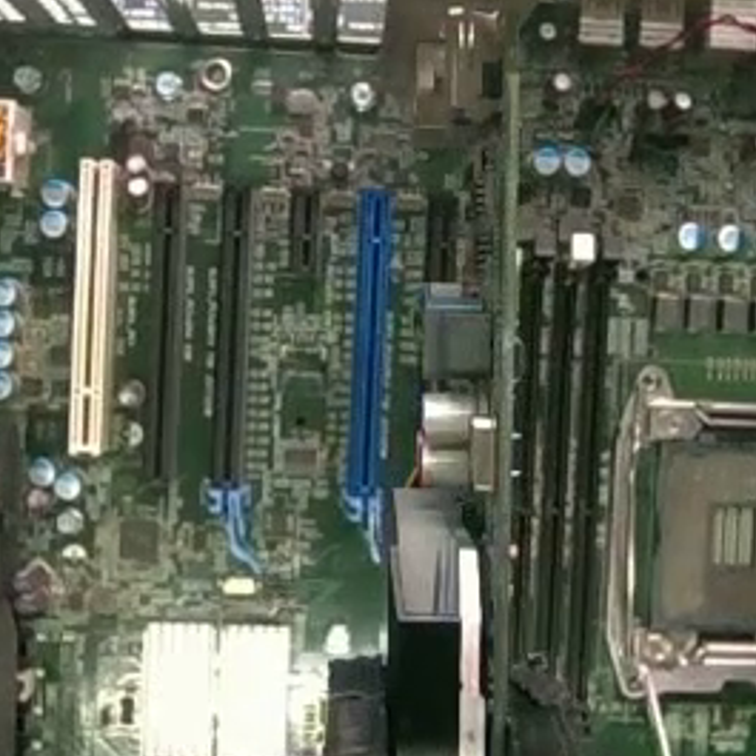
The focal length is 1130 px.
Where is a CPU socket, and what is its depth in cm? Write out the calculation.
Location: (728, 526)
Endpoints: (734, 403), (734, 683)
Span in pixels = 683 − 403 = 280 px
True span ≈ 8.6 cm
Depth = focal length × true span ÷ span in pixels = 1130 × 8.6 ÷ 280 = 34.7 cm
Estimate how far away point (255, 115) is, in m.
0.340
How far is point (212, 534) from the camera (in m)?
0.341
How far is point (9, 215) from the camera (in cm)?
33.4
